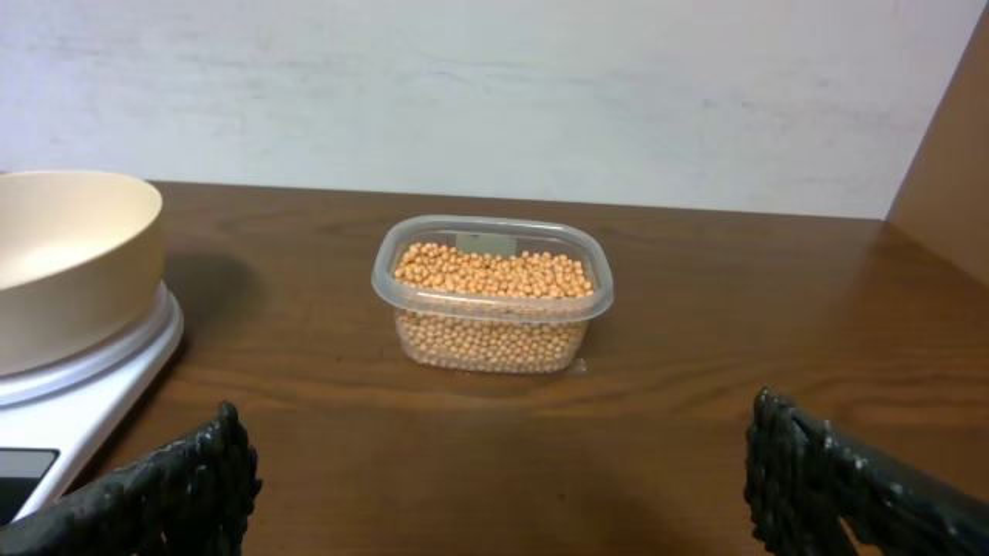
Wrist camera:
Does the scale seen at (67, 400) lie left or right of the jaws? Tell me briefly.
Left!
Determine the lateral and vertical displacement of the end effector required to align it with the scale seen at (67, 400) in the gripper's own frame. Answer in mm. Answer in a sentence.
It's 237 millimetres to the left and 108 millimetres down in the gripper's frame.
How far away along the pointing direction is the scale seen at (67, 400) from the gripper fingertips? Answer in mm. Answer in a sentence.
The scale seen at (67, 400) is 150 millimetres ahead.
